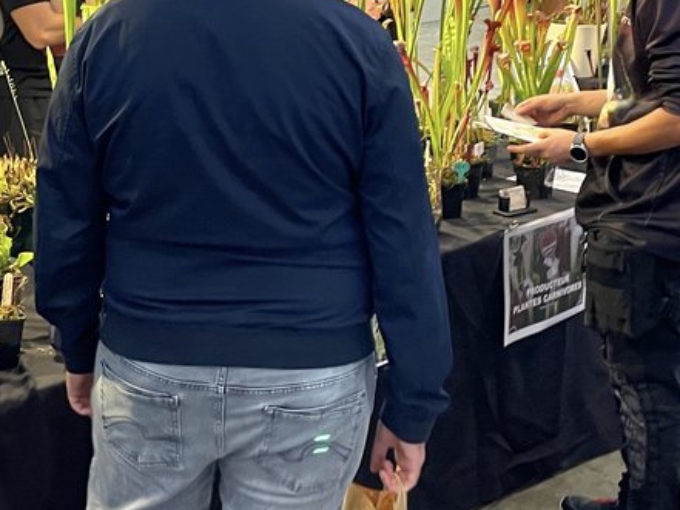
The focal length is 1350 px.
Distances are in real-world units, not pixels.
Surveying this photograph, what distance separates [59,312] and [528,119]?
5.25 feet

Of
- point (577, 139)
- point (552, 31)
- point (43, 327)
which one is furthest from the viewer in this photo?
point (552, 31)

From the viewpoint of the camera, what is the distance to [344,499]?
2.00 meters

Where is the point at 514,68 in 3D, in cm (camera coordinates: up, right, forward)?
(48, 44, 350)

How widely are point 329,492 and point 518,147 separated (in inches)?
51.2

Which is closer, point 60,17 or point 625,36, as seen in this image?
point 625,36

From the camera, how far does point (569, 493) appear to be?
10.9 feet

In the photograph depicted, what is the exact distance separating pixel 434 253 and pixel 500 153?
191 cm

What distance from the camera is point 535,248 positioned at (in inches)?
120

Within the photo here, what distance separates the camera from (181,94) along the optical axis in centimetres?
163

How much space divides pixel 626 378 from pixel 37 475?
125cm

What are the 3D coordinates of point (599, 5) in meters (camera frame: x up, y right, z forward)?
(0.67, 0.69, 3.72)

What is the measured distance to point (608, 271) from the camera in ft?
8.95

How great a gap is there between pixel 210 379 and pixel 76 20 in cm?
113

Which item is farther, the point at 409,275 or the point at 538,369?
the point at 538,369

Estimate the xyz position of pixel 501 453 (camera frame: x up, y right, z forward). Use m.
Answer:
(-0.45, 0.36, 3.15)

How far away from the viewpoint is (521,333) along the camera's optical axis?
10.0 ft

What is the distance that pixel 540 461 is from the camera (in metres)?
3.29

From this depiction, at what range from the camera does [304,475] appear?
1816 mm

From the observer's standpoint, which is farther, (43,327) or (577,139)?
(577,139)

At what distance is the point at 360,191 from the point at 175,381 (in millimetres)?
341

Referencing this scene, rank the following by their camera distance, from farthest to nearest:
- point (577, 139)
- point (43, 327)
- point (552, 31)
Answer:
point (552, 31) > point (577, 139) > point (43, 327)

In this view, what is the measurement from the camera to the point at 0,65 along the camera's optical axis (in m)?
3.75
